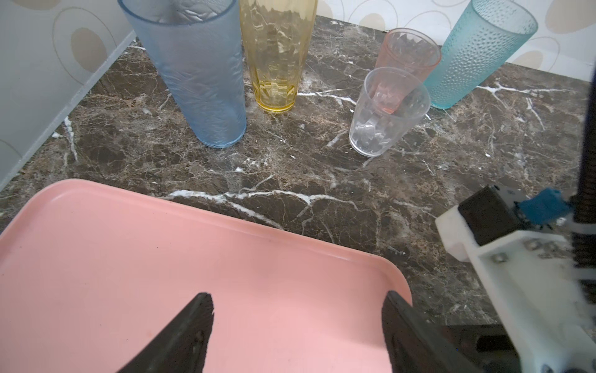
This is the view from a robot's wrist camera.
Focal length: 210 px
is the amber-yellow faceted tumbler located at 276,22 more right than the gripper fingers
nope
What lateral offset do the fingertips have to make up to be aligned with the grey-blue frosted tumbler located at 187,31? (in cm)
7.1 left
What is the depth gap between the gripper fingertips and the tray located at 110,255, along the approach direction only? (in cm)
9.4
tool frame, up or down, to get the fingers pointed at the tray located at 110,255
down
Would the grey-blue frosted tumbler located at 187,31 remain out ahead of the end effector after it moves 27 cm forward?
nope
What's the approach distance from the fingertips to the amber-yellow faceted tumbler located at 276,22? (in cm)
17.9
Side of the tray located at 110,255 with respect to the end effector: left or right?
left
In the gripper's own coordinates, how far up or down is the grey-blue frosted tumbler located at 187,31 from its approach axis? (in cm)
11.1 up
